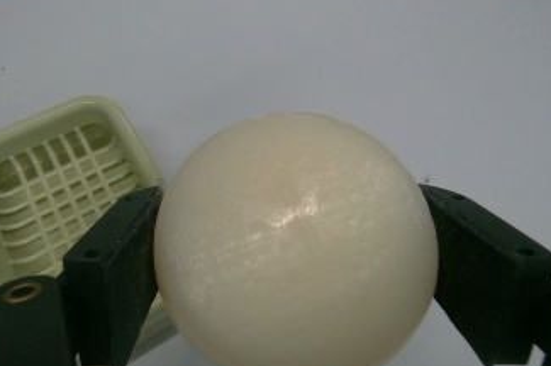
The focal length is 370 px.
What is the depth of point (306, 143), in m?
0.080
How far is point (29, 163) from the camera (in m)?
0.193
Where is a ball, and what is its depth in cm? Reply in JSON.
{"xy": [297, 248], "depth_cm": 7.1}
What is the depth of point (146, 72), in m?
0.247
